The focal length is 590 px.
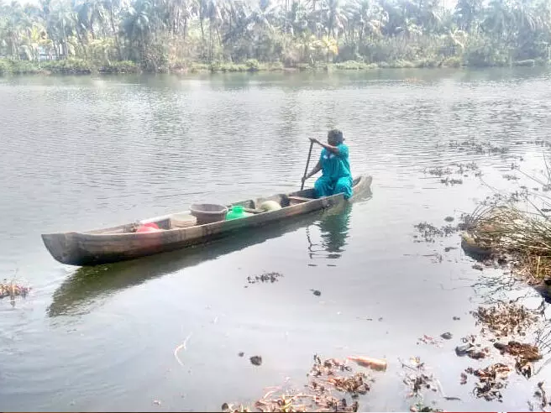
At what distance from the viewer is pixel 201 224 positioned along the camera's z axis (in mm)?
9837

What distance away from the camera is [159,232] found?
899 cm

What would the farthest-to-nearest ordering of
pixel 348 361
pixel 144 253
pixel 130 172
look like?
1. pixel 130 172
2. pixel 144 253
3. pixel 348 361

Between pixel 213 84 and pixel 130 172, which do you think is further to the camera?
pixel 213 84

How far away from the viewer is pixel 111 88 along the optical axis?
44852mm

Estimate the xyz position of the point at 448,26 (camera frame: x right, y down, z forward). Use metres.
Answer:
(23.14, -24.17, 79.97)

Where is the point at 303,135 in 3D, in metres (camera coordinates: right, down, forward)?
(1.05, -2.66, 22.30)

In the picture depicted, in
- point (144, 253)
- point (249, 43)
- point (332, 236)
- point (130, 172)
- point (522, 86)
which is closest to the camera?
point (144, 253)

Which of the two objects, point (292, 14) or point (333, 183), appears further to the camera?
point (292, 14)

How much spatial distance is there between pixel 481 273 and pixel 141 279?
5017 millimetres

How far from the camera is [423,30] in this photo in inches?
3135

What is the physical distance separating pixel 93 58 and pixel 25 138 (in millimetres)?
47940

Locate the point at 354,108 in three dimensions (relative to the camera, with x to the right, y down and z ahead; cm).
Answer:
(411, -507, 3080)

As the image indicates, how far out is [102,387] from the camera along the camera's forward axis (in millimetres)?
5804

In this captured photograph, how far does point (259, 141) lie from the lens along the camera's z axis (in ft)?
69.3

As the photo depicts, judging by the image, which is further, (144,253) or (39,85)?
(39,85)

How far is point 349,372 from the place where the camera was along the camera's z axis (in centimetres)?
601

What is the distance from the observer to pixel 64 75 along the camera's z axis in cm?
6339

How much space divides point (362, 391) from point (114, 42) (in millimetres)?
69632

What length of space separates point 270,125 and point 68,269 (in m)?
17.0

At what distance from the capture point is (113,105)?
3314 centimetres

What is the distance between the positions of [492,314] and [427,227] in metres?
3.83

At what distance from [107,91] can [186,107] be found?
40.7 feet
